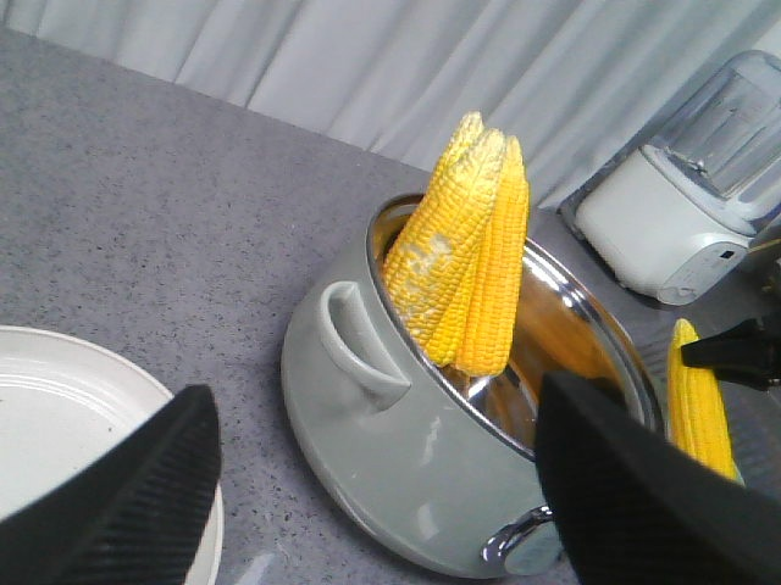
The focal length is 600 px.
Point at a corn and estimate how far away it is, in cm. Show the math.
Position in the image: (483, 350)
Edge pixels: (478, 375), (523, 171)
Apparent span = √((523 − 478)² + (375 − 171)²) = 209 px
Physical span ≈ 15.6 cm
Distance = focal length × physical span ÷ apparent span = 600 × 15.6 ÷ 209 = 44.8 cm
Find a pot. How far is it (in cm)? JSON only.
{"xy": [421, 450], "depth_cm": 32.0}
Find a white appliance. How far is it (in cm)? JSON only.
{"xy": [676, 216], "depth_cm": 87.2}
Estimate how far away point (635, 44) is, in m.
0.82
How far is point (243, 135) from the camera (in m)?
0.65
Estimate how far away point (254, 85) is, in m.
0.69
